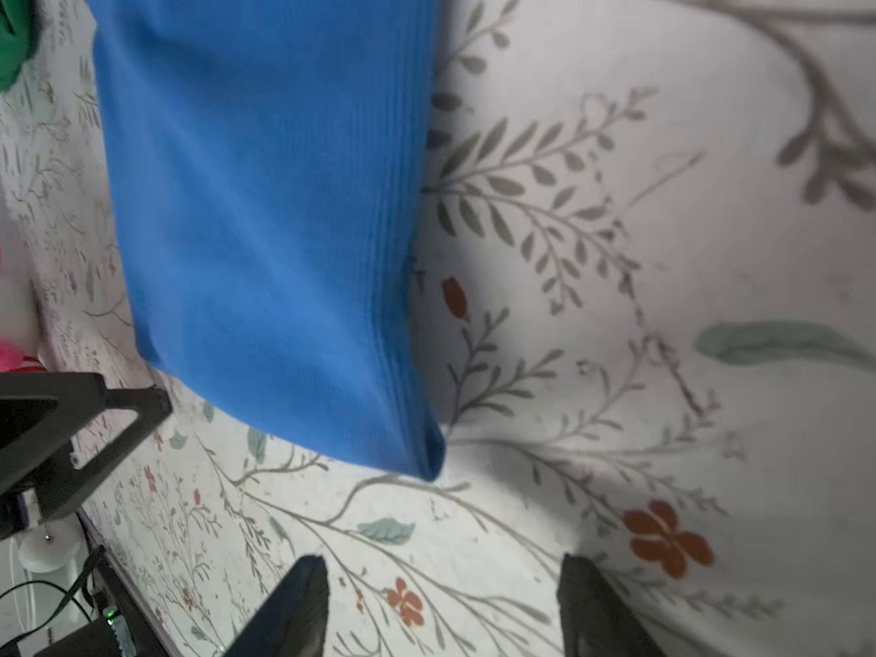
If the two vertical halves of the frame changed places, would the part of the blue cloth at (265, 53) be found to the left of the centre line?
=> No
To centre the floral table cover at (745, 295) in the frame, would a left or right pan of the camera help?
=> Right
